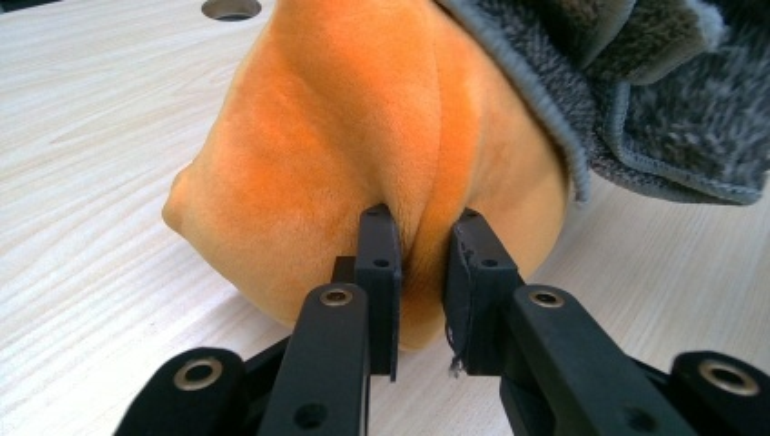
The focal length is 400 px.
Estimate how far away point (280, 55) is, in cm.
10.4
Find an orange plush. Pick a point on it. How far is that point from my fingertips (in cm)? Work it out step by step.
Where the fingertips would meet: pixel (418, 244), depth ≈ 11.4 cm
Orange plush: pixel (375, 115), depth ≈ 11.1 cm
Forward = object depth - fingertip depth = 11.1 - 11.4 = -0.3 cm
Right of the fingertips ≈ -1.2 cm
Down from the fingertips ≈ -3.6 cm
Total distance = √(forward² + right² + down²) = √((-0.3)² + (-1.2)² + (-3.6)²) = 3.8 cm
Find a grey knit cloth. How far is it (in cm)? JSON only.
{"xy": [638, 75], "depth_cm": 12.5}
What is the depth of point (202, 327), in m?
0.166
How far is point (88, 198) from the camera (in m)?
0.201
